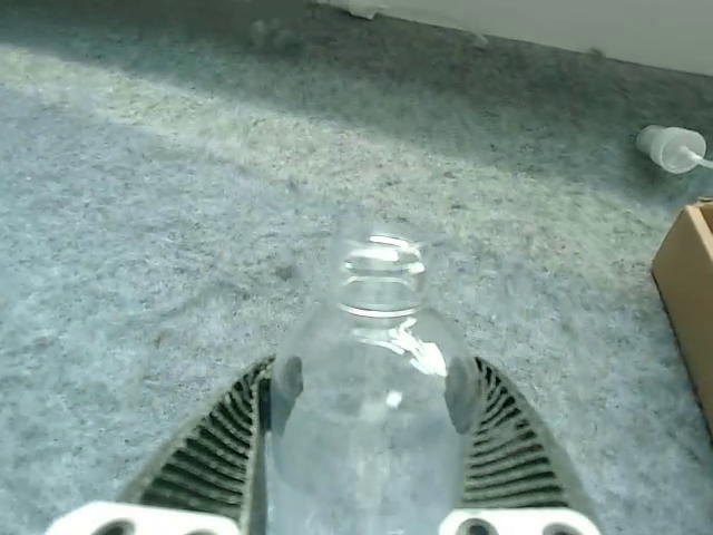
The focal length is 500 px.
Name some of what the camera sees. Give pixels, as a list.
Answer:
- uncapped bottle (373,336)

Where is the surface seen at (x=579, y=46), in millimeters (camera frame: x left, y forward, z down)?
(-163, 390, -172)

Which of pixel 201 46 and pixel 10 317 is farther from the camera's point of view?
pixel 201 46

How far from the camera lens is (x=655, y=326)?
0.753 ft

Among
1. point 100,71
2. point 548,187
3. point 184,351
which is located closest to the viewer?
point 184,351

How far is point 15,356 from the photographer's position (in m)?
0.214

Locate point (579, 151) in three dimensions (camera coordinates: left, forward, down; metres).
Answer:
(-0.130, 0.311, -0.072)

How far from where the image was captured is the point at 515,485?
8.5cm

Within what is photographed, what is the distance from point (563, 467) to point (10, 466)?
19.6 cm

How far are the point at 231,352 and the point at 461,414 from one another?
13.4 cm

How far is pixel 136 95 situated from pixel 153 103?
17 millimetres

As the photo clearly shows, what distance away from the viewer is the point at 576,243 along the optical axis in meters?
0.261

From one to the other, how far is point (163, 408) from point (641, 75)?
0.381 metres

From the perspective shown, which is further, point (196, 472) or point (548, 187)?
point (548, 187)

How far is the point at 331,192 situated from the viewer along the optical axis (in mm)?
284

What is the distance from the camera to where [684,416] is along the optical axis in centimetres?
20.2

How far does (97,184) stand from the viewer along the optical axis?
0.935 feet

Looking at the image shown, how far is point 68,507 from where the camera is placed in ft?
0.575
